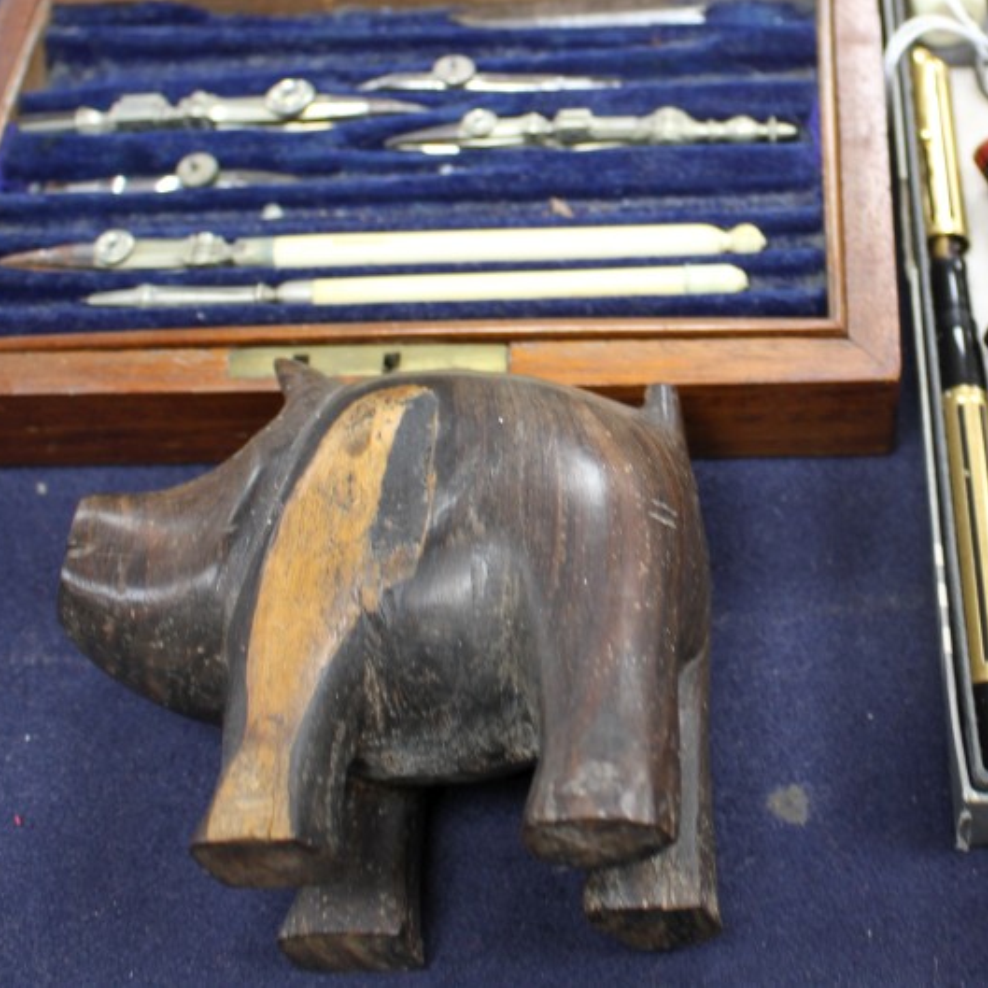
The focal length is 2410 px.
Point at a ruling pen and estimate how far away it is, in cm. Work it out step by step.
Pixel: (393, 245)
Edges: (0, 262), (762, 239)
Apparent span = sqrt((762 - 0)^2 + (262 - 239)^2) = 762 px
True span ≈ 14.6 cm
Depth = focal length * true span / apparent span = 2410 * 14.6 / 762 = 46.2 cm
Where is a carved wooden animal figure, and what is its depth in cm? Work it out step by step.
Pixel: (424, 643)
Edges: (71, 548), (705, 721)
Apparent span = sqrt((705 - 71)^2 + (721 - 548)^2) = 657 px
True span ≈ 10.0 cm
Depth = focal length * true span / apparent span = 2410 * 10.0 / 657 = 36.7 cm
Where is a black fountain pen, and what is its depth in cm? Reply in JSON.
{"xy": [968, 436], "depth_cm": 43.0}
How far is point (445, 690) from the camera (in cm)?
36.9
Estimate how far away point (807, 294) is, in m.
0.445
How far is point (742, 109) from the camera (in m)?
0.482
